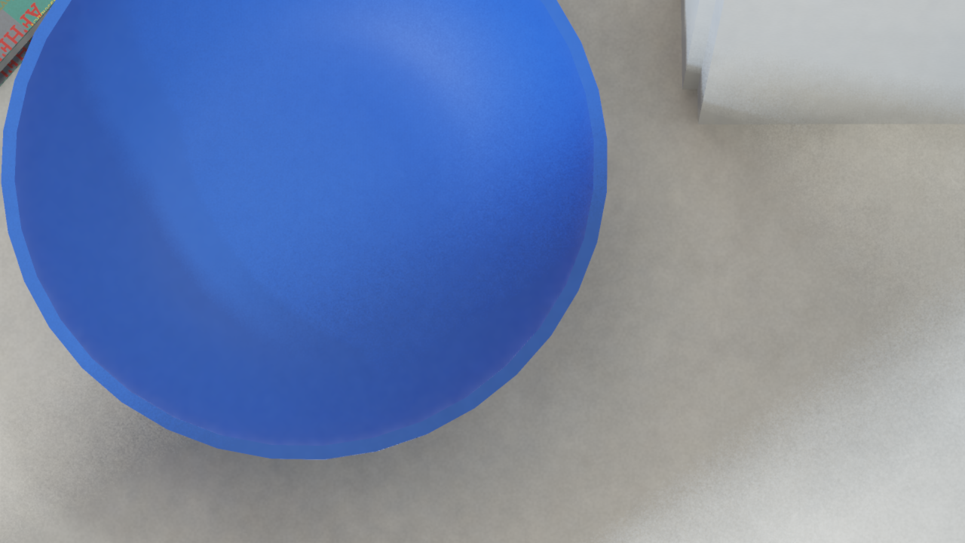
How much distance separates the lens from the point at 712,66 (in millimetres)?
919

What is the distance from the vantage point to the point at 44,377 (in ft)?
3.122

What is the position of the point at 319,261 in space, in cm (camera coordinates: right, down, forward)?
(-3.7, -0.2, 95.4)

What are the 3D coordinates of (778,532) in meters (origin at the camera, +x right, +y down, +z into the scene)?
(0.066, 0.059, 0.945)

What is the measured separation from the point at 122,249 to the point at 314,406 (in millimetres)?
58

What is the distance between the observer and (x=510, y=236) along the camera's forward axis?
3.112ft

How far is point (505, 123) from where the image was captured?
0.954m

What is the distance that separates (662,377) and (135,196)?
0.414 ft

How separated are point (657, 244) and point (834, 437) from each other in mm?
60

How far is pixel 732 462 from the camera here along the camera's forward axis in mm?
948

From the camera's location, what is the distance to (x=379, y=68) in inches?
37.95

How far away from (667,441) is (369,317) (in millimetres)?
73

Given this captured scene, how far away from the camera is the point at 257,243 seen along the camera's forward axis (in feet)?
3.133

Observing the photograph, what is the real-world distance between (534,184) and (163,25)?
0.302 ft

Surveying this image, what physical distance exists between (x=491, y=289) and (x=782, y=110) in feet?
0.256

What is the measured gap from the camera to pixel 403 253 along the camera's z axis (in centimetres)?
95.4

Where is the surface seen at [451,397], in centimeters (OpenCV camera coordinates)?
(-0.7, 2.8, 92.4)

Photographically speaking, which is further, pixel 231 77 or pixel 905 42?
pixel 231 77

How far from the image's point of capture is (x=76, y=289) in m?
0.934
